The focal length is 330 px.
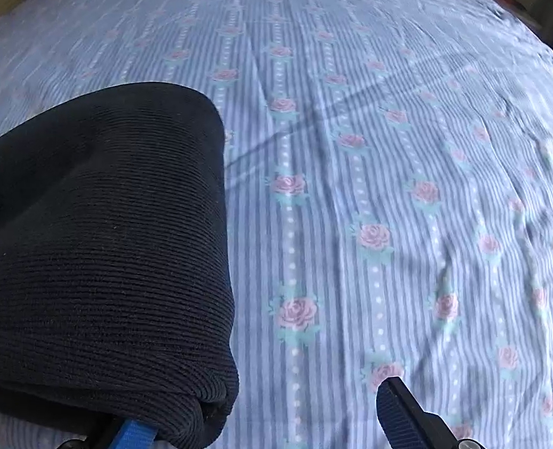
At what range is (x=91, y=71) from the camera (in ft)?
1.003

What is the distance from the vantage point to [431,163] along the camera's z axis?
0.254 m

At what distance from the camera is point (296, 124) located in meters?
0.262

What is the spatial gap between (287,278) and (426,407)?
120mm

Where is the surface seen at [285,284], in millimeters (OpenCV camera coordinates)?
(5, 36, 194)

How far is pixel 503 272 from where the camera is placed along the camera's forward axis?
210 millimetres

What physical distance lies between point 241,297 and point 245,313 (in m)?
0.010

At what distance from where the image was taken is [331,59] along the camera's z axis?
32.1cm

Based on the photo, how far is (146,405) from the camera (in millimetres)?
82

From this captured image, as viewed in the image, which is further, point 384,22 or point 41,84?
point 384,22

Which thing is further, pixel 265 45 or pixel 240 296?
pixel 265 45

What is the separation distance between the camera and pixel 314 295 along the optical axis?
0.628 feet

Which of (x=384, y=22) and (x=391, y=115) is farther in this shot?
(x=384, y=22)

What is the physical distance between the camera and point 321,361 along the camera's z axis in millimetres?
173

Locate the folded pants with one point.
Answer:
(81, 255)

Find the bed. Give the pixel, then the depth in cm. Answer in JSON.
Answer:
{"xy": [426, 191], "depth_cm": 23.8}

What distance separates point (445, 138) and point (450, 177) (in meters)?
0.052

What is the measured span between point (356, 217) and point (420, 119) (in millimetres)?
147

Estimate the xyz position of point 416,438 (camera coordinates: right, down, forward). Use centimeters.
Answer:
(4.0, 5.6, 6.9)
